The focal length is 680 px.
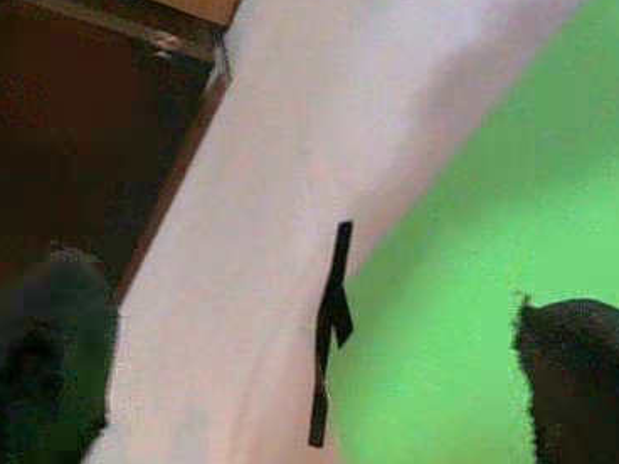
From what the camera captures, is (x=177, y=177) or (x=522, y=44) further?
(x=177, y=177)

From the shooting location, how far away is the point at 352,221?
0.395m

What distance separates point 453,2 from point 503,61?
6.0 cm

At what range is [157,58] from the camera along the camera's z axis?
1.995 ft

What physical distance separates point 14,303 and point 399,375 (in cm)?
26.7

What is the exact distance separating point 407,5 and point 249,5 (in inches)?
11.06

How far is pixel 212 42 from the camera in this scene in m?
0.656

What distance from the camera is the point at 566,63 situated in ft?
0.912

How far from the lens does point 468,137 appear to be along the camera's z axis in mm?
322

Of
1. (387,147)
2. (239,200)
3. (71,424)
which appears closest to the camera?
(71,424)

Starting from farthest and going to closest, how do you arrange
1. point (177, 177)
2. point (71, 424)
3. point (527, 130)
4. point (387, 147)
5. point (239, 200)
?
point (177, 177)
point (239, 200)
point (387, 147)
point (527, 130)
point (71, 424)

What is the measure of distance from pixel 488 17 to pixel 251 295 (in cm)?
26.3

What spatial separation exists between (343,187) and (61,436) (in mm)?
349

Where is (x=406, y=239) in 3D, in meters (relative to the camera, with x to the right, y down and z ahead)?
(0.048, 0.004, 0.345)

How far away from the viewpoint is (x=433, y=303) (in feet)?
1.038

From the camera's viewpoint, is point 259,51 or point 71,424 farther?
point 259,51

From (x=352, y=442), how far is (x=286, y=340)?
0.345 ft

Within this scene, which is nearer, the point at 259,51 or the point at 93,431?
the point at 93,431

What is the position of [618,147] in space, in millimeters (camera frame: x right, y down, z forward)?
(108, -30, 247)

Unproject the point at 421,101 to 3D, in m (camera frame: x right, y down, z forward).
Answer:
(0.057, -0.067, 0.361)

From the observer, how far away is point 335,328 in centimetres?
38.5

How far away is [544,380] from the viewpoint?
0.317 ft

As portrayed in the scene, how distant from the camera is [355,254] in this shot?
0.384 m
